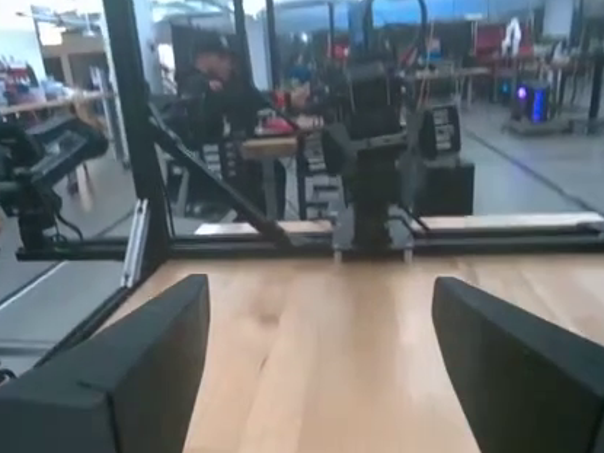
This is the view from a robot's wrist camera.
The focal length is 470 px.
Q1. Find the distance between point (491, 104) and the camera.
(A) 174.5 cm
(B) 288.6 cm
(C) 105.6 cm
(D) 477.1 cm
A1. D

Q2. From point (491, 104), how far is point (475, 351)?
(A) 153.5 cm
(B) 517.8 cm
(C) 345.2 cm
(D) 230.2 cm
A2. B

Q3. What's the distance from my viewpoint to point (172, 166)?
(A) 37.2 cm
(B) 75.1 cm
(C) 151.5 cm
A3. B

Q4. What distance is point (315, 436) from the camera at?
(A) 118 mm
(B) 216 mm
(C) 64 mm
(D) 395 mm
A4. D

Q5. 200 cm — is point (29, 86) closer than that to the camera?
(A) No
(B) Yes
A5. A

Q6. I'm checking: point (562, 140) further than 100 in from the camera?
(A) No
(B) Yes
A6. B

